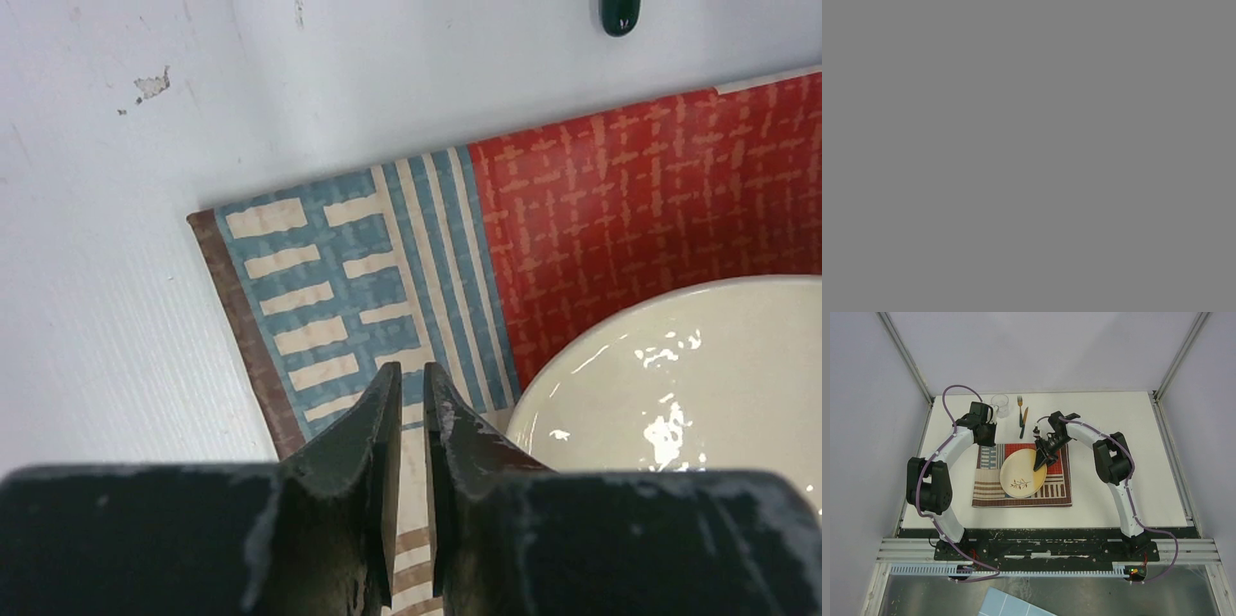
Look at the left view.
1. In the approach direction, what's the distance between the fingertips and the plate at (680, 387)?
About 3.9 centimeters, forward only.
2. How far should you strafe to line up with the plate at (680, 387)?
Estimate: 12.6 centimeters to the right.
